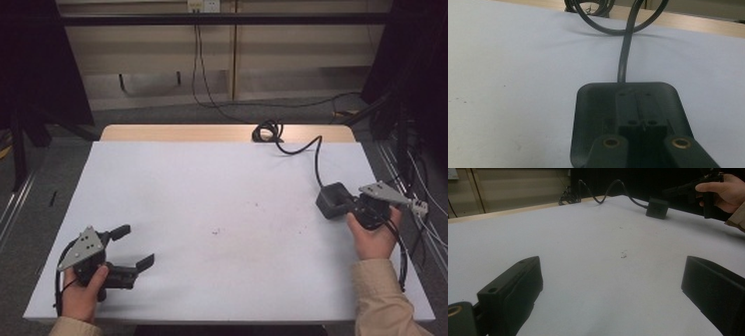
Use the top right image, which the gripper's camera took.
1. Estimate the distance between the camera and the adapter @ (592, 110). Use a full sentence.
The z-distance from the camera to the adapter @ (592, 110) is 10 centimetres.
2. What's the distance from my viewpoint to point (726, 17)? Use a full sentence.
Judging by eye, point (726, 17) is 127 centimetres from the camera.
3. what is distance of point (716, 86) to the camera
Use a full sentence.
Along the camera's viewing axis, point (716, 86) is 22 centimetres out.
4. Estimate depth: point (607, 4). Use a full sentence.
The distance from the camera to point (607, 4) comes out to 37 centimetres.
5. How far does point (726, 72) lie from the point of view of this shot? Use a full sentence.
The distance from the camera to point (726, 72) comes out to 23 centimetres.
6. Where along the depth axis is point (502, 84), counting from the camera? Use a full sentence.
The distance from the camera to point (502, 84) comes out to 23 centimetres.
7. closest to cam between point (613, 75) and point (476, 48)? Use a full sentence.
Between point (613, 75) and point (476, 48), the one closer to the camera is point (613, 75).
